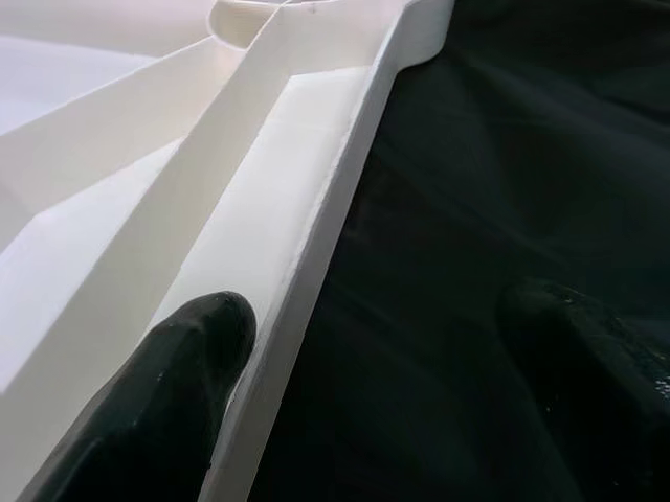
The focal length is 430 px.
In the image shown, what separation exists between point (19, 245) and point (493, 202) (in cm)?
18.0

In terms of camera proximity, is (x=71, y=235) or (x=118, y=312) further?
(x=71, y=235)

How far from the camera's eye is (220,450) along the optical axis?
7.8 cm

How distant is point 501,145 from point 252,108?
0.106 m

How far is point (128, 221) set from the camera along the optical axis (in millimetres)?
122

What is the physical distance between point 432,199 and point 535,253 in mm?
41

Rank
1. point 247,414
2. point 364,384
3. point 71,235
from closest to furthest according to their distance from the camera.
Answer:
1. point 247,414
2. point 364,384
3. point 71,235

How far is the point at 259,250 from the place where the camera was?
14.9 cm

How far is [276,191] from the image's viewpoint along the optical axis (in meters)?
0.165

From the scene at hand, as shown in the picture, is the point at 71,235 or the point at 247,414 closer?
the point at 247,414

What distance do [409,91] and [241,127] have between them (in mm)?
83

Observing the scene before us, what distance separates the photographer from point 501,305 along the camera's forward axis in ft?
0.310

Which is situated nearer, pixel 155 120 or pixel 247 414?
pixel 247 414

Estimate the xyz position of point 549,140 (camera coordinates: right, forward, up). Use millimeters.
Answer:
(89, 179, 47)

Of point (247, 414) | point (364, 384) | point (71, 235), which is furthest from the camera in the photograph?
point (71, 235)

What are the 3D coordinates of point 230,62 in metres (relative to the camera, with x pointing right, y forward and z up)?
(-0.047, 0.179, 0.080)

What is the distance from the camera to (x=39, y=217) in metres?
0.165

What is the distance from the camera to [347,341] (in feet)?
0.412

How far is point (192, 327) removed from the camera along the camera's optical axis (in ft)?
0.249

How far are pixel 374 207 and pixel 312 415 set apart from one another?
0.079 metres

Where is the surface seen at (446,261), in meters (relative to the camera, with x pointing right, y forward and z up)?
(0.036, 0.143, -0.004)

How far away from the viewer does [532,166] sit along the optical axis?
17.0cm
